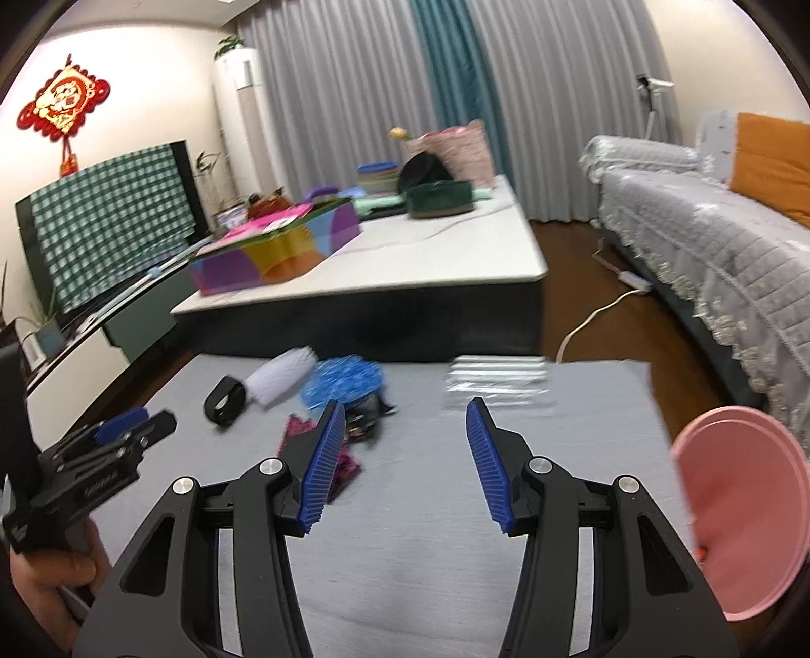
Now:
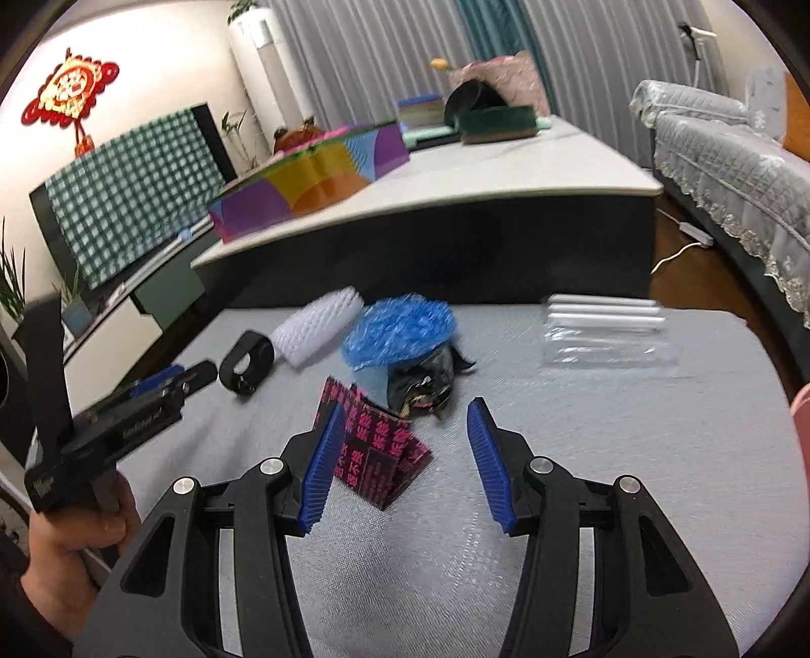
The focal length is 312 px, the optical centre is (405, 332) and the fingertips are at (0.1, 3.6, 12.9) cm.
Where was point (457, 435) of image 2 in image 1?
[380, 456]
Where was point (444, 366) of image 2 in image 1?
[371, 408]
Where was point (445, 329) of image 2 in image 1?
[374, 382]
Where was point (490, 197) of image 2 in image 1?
[418, 285]
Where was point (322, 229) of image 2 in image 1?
[286, 300]
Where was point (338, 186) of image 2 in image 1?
[301, 262]
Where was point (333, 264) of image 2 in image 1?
[292, 325]
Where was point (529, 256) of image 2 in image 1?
[440, 328]
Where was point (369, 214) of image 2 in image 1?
[325, 292]
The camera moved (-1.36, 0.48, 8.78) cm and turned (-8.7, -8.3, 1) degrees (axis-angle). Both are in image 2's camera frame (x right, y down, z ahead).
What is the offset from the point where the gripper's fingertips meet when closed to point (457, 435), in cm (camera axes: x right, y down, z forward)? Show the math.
Match in image 1: (380, 456)
Lens distortion: too large to triangulate
Estimated depth ≈ 17.6 cm
Right of the camera ≈ 3.1 cm
Down from the camera ≈ 6.1 cm
From the fingertips = (right, down, depth) − fingertips = (3.1, 6.1, 17.6) − (0.1, 3.6, 12.9) = (3.0, 2.5, 4.7) cm
If I closed now, would that point be between the fingertips? no
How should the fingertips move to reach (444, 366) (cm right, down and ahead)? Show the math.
Match in image 1: (371, 408)
Lens distortion: too large to triangulate
Estimated depth ≈ 18.9 cm
Right of the camera = (x − centre x) × depth / focal length = (444 − 405) × 18.9 / 312 = 2.4 cm
Down from the camera = (y − centre y) × depth / focal length = (366 − 332) × 18.9 / 312 = 2.1 cm
From the fingertips = (right, down, depth) − fingertips = (2.4, 2.1, 18.9) − (0.1, 3.6, 12.9) = (2.3, -1.5, 6.0) cm
If I closed now, would that point be between the fingertips? no
